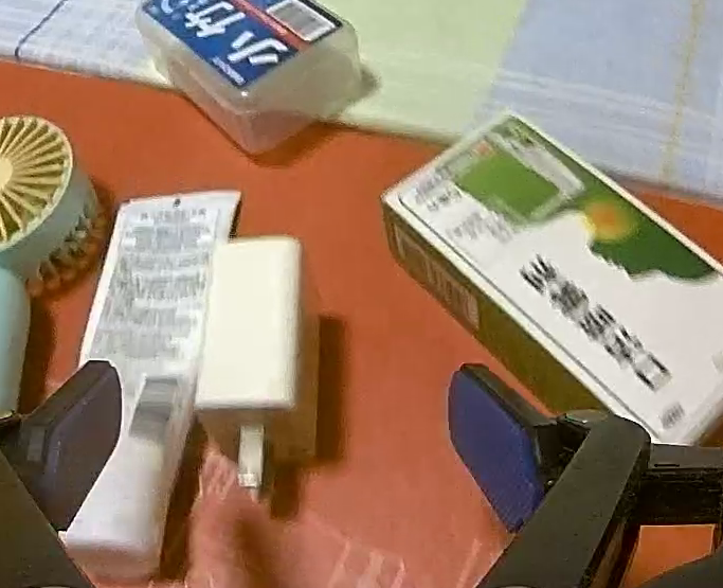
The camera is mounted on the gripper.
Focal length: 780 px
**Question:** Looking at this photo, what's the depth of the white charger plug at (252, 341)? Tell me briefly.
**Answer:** 200 millimeters from the camera.

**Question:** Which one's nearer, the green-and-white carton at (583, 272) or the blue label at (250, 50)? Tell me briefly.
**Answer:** That's the green-and-white carton.

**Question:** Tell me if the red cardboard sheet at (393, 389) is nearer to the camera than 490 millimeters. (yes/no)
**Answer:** yes

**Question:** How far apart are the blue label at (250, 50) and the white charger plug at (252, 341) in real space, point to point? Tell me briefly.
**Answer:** approx 121 millimeters

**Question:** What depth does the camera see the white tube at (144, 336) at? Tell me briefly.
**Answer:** 237 millimeters from the camera.

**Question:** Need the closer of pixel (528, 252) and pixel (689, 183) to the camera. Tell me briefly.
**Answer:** Pretty sure it's pixel (528, 252).

